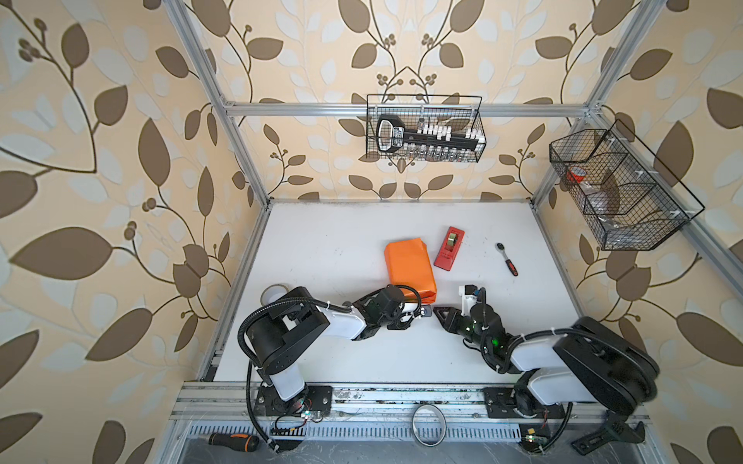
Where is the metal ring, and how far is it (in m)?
(428, 422), 0.729 m
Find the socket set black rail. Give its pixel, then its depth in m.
(429, 141), 0.860 m
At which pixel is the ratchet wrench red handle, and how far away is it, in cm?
(500, 246), 106.1 cm
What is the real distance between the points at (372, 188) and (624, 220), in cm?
84.1
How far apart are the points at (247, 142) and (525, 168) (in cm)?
106.2
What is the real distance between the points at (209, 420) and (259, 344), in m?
0.469
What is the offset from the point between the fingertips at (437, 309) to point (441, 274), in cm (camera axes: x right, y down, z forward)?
3.9, -8.9, 12.5
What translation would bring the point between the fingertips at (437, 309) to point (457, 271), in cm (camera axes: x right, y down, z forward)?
9.6, -10.1, 12.0
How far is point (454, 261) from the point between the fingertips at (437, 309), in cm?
22.0
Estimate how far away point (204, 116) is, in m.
0.872
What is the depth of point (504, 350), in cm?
65.4
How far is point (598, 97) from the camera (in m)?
0.878
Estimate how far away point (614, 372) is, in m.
0.443
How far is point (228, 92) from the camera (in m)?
0.912
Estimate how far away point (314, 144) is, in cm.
104.8
